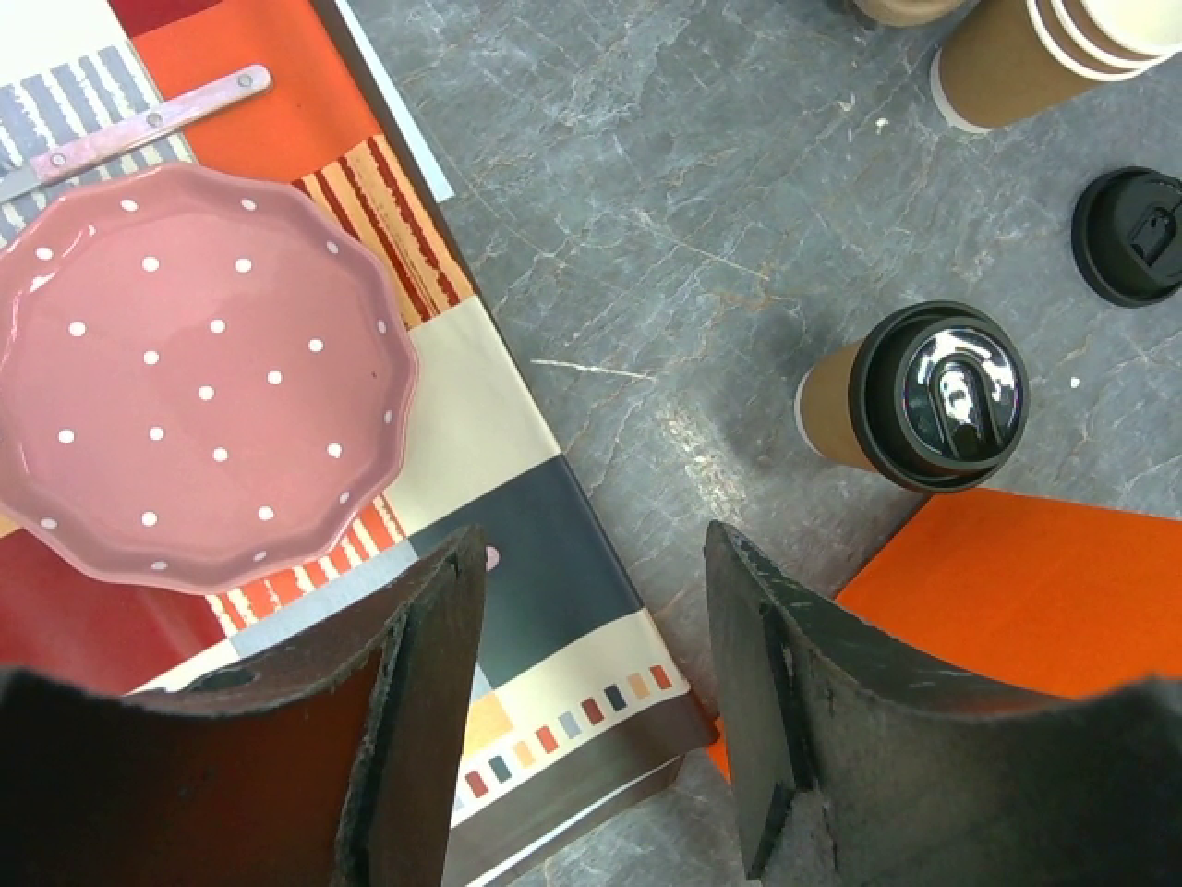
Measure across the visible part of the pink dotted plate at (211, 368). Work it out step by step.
True size ≈ 19.6 cm
Opposite edges: (208, 170), (208, 592)
Apparent size = 592 - 170 = 422 px
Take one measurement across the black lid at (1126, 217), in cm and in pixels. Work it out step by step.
True size ≈ 8.5 cm
Opposite edges: (1126, 169), (1126, 305)
Apparent size = 305 - 169 = 136 px
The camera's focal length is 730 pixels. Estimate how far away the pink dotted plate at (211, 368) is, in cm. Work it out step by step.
Depth = focal length × true size / apparent size = 730 × 19.6 / 422 = 33.9 cm
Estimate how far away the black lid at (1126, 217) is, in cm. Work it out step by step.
Depth = focal length × true size / apparent size = 730 × 8.5 / 136 = 45.6 cm
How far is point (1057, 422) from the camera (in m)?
0.45
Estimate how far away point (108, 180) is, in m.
0.34
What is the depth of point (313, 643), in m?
0.09
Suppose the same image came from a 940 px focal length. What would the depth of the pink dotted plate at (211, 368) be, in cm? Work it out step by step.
Depth = focal length × true size / apparent size = 940 × 19.6 / 422 = 43.7 cm
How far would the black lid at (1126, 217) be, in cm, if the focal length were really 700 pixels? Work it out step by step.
Depth = focal length × true size / apparent size = 700 × 8.5 / 136 = 43.8 cm
